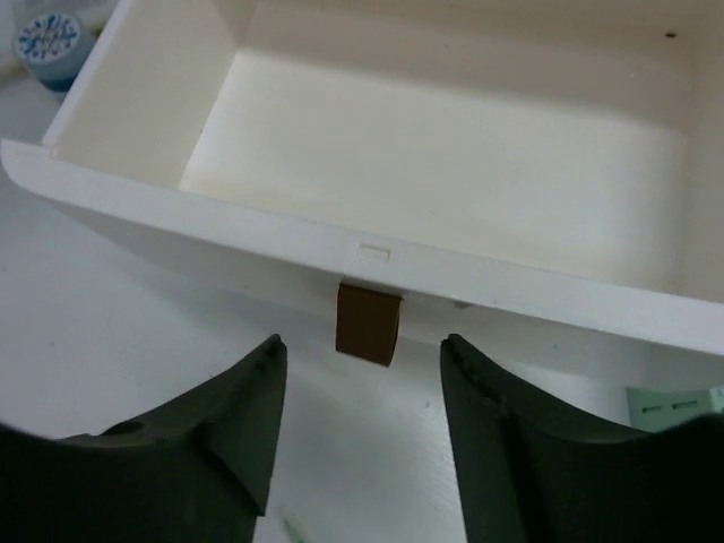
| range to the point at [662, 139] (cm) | 20 |
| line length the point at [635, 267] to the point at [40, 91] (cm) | 56 |
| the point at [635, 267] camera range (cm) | 18 |
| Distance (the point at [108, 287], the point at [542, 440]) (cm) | 39 |
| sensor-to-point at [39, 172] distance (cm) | 14 |
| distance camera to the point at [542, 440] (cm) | 6 |
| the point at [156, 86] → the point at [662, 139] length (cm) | 22 |
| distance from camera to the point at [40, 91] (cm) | 46 |
